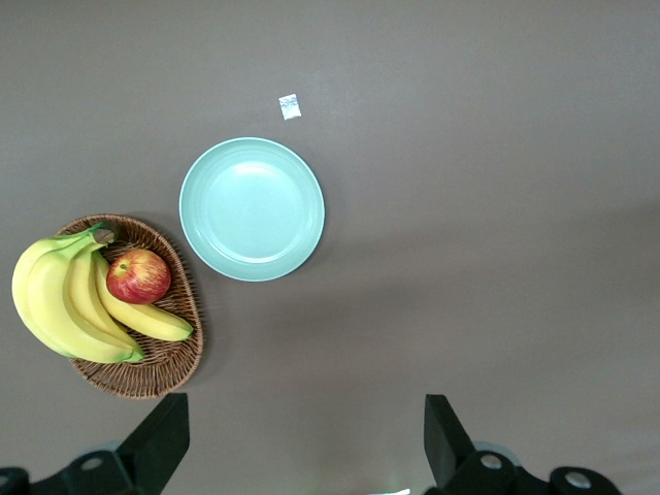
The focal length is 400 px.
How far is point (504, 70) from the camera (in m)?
0.538
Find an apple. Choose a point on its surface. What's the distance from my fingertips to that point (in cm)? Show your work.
Where the fingertips would meet: pixel (308, 403), depth ≈ 16.4 cm
Apple: pixel (138, 278), depth ≈ 51.3 cm
Ahead = object depth - fingertip depth = 51.3 - 16.4 = 34.9 cm
Right of the fingertips ≈ -24.0 cm
Down from the fingertips ≈ -2.7 cm
Distance = sqrt(ahead^2 + right^2 + down^2) = sqrt(34.9^2 + (-24.0)^2 + (-2.7)^2) = 42.4 cm
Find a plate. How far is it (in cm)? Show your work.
Position in the image: (251, 201)
Opposite edges: (179, 209), (324, 209)
Size in the image = 324 - 179 = 145 px
Real size ≈ 19.8 cm
Distance = focal length * real size / size in the image = 400 * 19.8 / 145 = 54.6 cm
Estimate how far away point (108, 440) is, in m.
0.648
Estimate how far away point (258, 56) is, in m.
0.529
